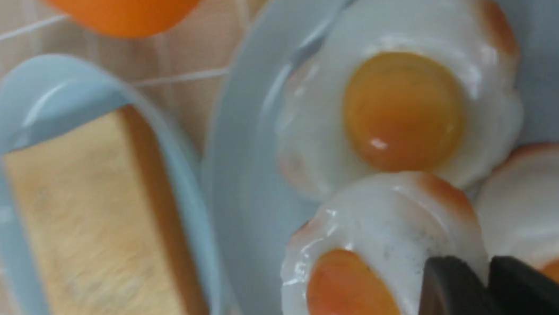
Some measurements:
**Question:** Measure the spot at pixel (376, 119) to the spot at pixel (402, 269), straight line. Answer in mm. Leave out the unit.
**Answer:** 51

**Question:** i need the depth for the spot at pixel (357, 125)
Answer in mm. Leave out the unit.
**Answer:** 152

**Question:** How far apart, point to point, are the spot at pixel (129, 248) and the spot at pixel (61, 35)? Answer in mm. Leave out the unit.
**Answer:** 116

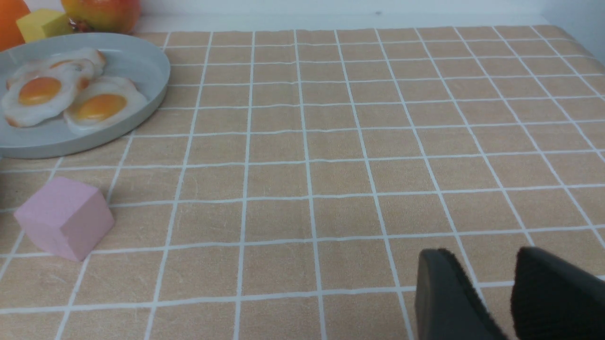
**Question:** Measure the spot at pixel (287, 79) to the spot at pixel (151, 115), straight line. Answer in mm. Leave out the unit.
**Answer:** 133

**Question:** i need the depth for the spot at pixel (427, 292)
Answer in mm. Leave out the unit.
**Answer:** 92

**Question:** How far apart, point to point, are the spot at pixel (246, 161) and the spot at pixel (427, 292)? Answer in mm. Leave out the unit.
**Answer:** 257

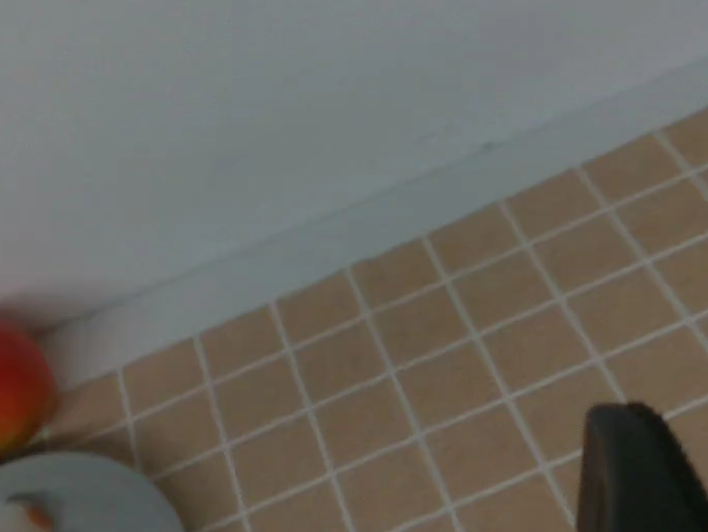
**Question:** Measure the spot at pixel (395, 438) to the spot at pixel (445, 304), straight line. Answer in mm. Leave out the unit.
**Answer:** 80

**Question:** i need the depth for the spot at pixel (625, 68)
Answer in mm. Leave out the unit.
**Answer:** 533

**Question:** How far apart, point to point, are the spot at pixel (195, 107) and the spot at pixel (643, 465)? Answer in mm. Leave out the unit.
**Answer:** 394

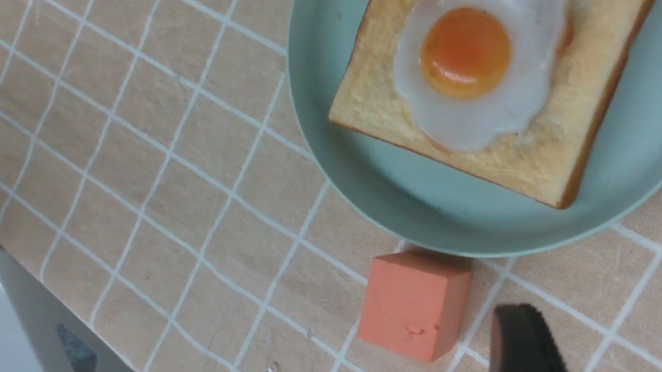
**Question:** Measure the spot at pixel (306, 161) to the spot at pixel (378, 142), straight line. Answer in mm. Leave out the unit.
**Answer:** 41

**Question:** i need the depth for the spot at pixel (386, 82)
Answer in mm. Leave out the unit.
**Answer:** 282

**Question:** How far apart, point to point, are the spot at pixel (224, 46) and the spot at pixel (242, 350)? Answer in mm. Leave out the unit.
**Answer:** 162

